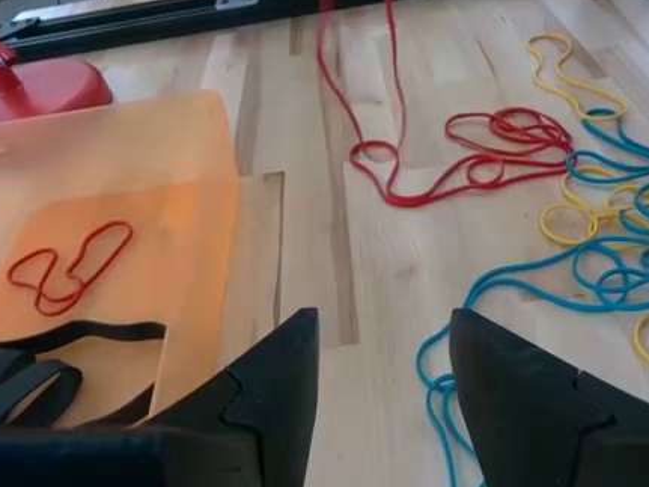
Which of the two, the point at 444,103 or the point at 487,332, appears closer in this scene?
the point at 487,332

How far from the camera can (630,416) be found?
0.059 meters

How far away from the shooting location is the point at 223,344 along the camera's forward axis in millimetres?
268

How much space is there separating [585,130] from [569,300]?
0.155 m

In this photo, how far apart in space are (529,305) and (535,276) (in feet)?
0.065

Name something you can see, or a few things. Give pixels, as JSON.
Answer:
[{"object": "red band", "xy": [398, 59]}]

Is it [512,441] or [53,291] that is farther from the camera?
[53,291]

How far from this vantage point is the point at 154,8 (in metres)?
0.592

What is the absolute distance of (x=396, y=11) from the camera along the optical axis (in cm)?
51.8

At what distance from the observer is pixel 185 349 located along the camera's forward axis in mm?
221

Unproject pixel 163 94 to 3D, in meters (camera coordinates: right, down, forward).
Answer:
(-0.157, -0.145, 0.479)

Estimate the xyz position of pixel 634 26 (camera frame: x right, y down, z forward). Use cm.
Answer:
(27.9, -19.5, 42.5)

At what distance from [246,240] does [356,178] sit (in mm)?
89

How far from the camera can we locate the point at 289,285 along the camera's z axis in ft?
0.945

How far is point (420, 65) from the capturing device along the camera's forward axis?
436 mm

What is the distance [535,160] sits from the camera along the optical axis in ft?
1.068

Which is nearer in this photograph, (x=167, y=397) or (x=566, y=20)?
(x=167, y=397)

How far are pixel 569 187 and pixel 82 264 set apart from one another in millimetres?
322
